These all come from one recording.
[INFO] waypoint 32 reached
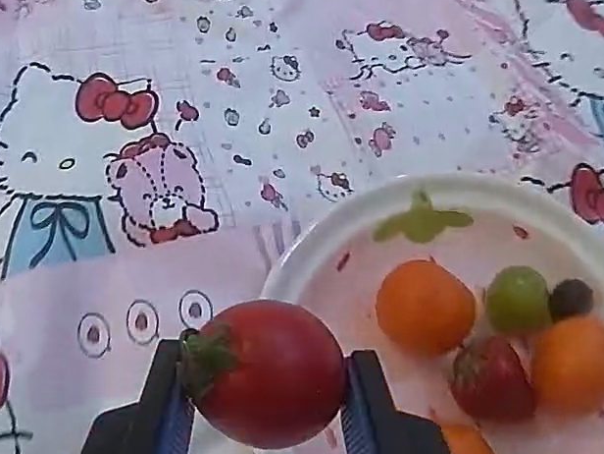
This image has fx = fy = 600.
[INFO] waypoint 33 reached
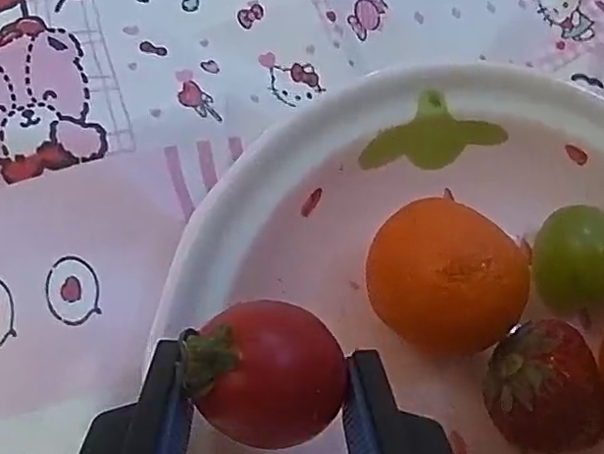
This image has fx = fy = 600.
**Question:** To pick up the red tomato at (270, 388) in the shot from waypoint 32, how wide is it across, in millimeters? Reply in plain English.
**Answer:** The span of the red tomato at (270, 388) in the shot from waypoint 32 from edge to edge is 29 millimetres.

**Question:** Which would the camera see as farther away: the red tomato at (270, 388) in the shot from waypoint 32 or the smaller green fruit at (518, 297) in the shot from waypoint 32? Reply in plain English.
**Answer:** Of the red tomato at (270, 388) in the shot from waypoint 32 and the smaller green fruit at (518, 297) in the shot from waypoint 32, the one sitting further away is the smaller green fruit.

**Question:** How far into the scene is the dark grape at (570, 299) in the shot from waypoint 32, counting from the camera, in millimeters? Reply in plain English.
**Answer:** Relative to the camera, the dark grape at (570, 299) in the shot from waypoint 32 sits at a depth of 254 millimetres.

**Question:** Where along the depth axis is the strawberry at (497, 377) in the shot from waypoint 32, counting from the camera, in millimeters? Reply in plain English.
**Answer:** By my estimate, the strawberry at (497, 377) in the shot from waypoint 32 is 229 millimetres from the camera.

